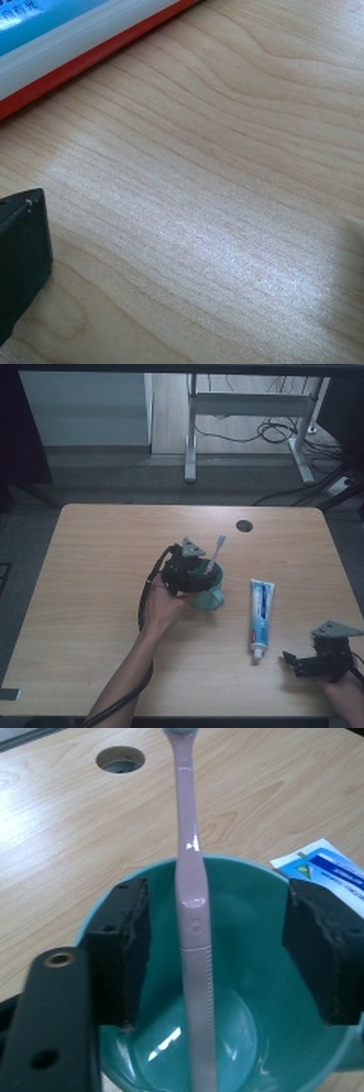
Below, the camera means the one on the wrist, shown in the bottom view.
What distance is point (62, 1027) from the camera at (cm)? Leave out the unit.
5.8
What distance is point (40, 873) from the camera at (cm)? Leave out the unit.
24.8
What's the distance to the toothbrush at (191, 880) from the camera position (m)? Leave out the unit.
0.103
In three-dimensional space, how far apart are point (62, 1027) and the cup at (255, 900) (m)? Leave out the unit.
0.089
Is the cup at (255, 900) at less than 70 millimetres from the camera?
Nope
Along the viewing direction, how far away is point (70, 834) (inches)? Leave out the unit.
10.7
